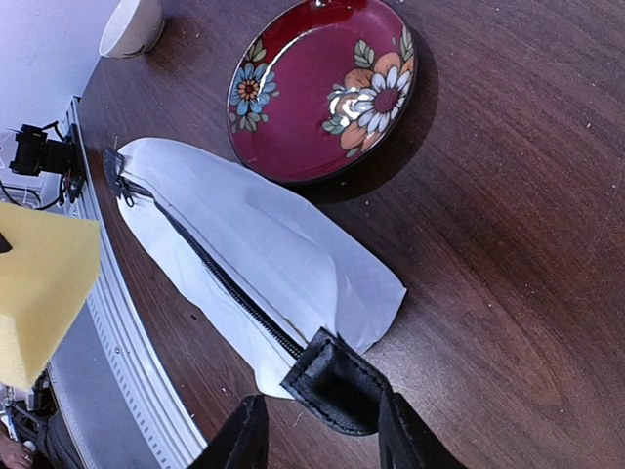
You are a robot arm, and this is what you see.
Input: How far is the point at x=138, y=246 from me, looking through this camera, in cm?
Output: 35.3 cm
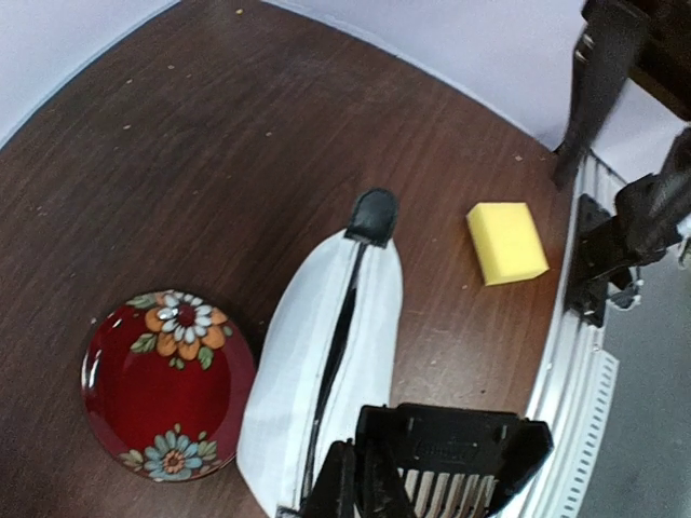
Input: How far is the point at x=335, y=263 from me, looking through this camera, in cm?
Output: 23.1 cm
